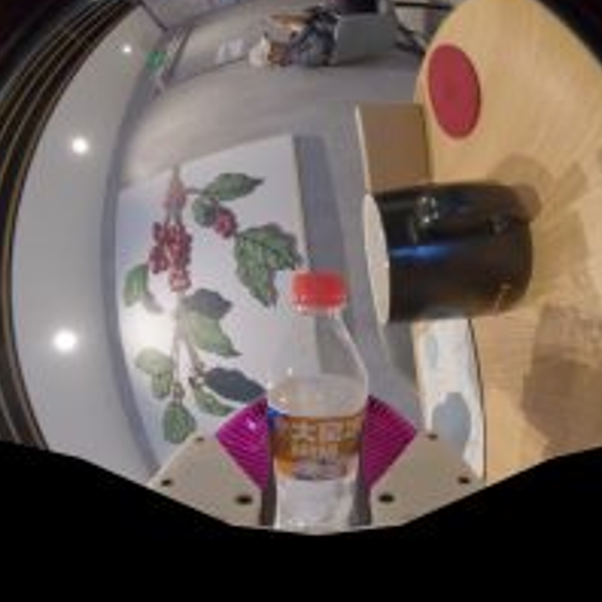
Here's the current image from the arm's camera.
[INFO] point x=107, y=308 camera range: 143 cm
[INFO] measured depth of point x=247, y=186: 123 cm
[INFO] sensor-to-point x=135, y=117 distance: 144 cm
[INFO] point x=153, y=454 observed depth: 140 cm
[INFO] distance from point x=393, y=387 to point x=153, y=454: 164 cm
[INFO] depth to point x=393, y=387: 119 cm
